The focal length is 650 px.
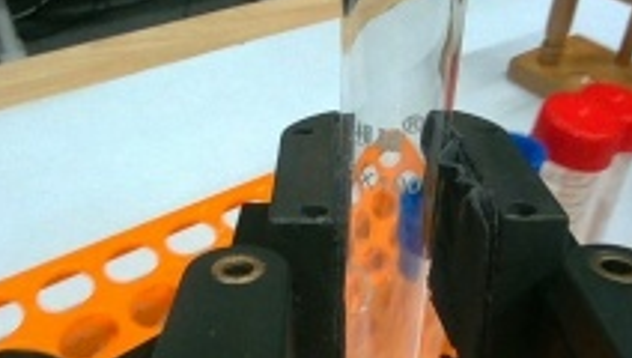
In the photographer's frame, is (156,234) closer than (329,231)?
No

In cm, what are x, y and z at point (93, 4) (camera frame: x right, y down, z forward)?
(-66.6, -52.5, 193.1)

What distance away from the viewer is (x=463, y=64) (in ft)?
1.41

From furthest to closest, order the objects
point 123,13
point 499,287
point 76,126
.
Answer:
point 123,13 > point 76,126 > point 499,287

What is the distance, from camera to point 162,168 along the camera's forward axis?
0.34m

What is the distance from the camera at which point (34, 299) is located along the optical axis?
0.21 metres

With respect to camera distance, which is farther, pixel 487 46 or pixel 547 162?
pixel 487 46

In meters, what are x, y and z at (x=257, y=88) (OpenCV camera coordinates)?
(-0.036, -0.057, 0.404)

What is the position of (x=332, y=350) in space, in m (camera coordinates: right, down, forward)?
(0.002, 0.022, 0.086)

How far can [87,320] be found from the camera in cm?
20.5

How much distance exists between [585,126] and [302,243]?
0.10 m

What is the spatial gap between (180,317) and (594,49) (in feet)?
1.36

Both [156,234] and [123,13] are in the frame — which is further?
[123,13]

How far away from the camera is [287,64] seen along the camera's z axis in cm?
42.7

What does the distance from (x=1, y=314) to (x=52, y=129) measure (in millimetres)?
132

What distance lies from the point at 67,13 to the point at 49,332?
1876 mm

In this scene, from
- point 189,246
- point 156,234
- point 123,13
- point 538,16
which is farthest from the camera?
point 123,13

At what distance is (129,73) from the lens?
0.45m

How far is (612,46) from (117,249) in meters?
0.38

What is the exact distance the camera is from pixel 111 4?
1934 mm

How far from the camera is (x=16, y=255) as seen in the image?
29.1 cm

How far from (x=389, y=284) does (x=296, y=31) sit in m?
0.39

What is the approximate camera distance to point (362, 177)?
0.263 feet
